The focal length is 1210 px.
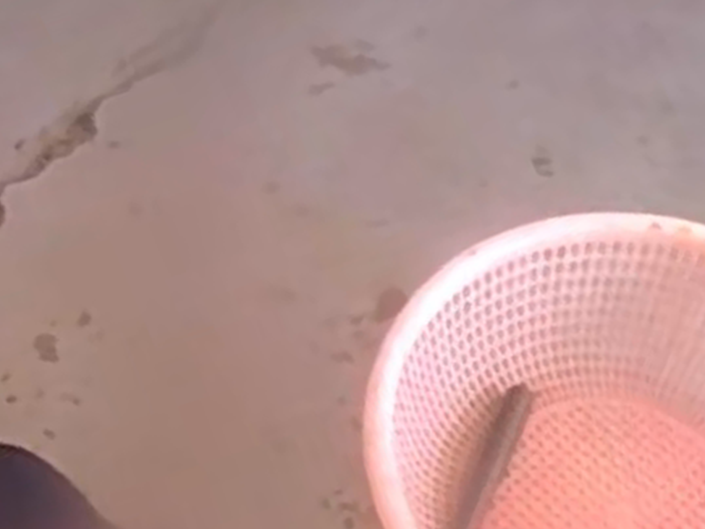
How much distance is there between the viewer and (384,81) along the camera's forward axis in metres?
1.269

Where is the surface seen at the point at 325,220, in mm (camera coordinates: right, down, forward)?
(-26, -41, 1144)

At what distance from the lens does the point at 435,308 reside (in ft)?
3.021

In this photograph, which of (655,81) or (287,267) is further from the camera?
(655,81)

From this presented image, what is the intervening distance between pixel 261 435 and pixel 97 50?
483mm

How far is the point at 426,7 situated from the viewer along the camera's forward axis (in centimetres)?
133.0

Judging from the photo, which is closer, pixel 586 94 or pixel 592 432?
pixel 592 432

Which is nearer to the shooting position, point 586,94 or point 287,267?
point 287,267

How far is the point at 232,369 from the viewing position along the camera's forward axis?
1008 mm

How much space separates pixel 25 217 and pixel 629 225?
0.535m

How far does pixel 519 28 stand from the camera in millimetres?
1311

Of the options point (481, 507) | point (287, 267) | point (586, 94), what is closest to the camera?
point (481, 507)

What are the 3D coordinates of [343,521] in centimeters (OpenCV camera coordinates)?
(-0.7, 19.7, 92.2)

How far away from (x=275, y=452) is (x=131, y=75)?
1.518ft

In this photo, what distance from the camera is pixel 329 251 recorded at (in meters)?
1.113

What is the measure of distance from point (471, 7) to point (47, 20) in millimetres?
455

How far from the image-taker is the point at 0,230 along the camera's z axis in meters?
1.083

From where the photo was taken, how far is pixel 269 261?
1.100 meters

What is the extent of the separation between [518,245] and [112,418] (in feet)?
1.158

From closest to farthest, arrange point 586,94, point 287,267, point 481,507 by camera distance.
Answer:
1. point 481,507
2. point 287,267
3. point 586,94

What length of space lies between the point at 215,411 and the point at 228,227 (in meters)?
0.209

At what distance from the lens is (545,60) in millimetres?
1283

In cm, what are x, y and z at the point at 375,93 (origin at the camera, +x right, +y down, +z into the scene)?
(2.4, -17.7, 126.0)
